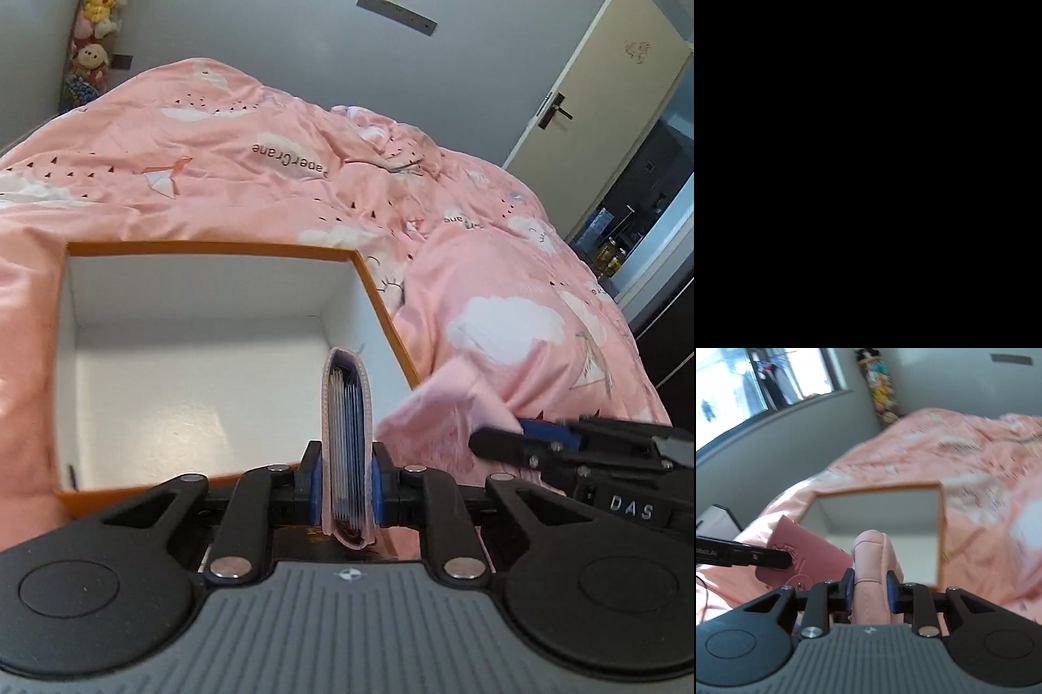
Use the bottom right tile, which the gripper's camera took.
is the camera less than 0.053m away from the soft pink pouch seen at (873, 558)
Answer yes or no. no
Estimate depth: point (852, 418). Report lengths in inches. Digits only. 76.5
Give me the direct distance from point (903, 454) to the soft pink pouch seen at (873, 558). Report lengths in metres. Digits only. 0.702
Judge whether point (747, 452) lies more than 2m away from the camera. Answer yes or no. no
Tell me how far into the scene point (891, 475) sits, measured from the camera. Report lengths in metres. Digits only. 0.662
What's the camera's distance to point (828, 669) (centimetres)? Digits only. 3.9
